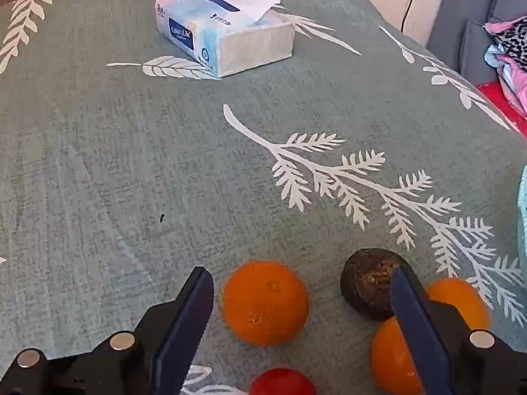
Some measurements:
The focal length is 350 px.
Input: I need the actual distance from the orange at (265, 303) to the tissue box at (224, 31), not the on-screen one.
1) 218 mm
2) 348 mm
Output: 1)
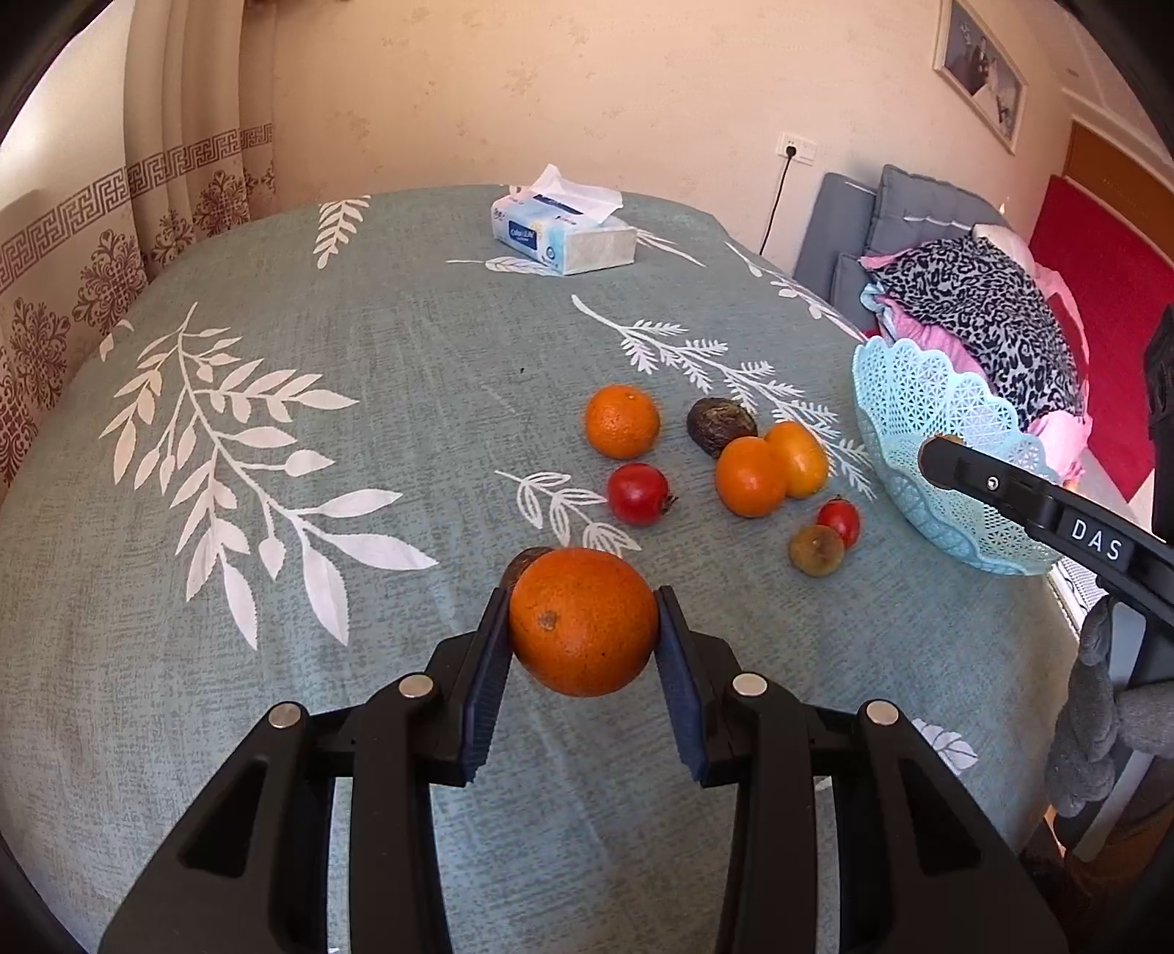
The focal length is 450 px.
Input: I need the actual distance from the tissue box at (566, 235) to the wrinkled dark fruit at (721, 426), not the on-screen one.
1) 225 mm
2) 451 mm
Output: 1)
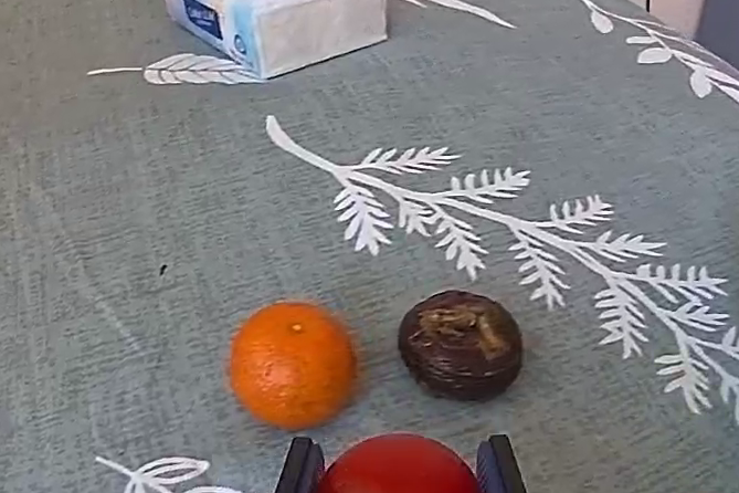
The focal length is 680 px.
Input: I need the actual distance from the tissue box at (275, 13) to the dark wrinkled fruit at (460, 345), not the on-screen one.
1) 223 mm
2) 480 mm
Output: 1)
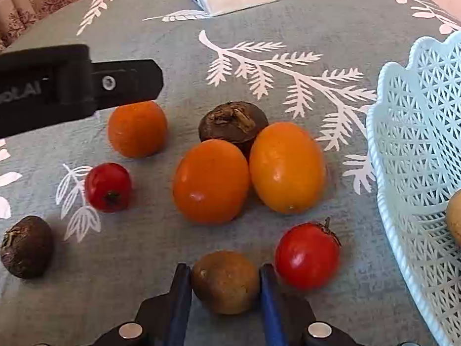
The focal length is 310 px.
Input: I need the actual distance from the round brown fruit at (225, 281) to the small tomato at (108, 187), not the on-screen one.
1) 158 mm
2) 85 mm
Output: 2)
